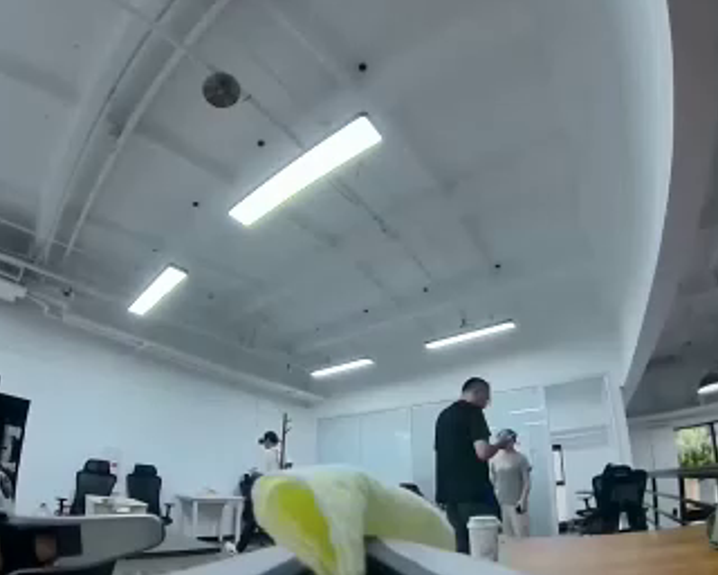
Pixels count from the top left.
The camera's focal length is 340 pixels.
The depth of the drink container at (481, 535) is seventy-two centimetres.
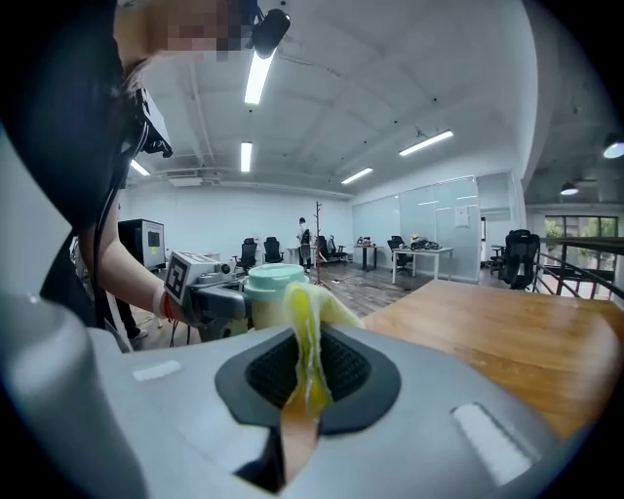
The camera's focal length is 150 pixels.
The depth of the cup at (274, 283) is sixteen centimetres.
